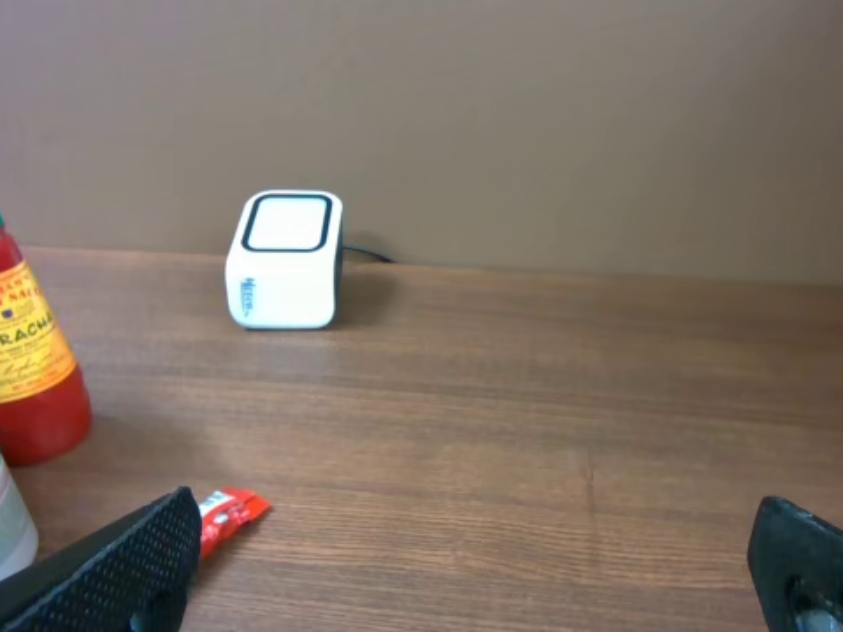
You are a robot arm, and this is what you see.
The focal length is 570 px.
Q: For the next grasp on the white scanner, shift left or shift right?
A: left
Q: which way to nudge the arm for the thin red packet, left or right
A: left
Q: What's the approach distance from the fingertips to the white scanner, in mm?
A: 380
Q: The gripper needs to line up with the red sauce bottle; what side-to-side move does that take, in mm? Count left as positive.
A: 256
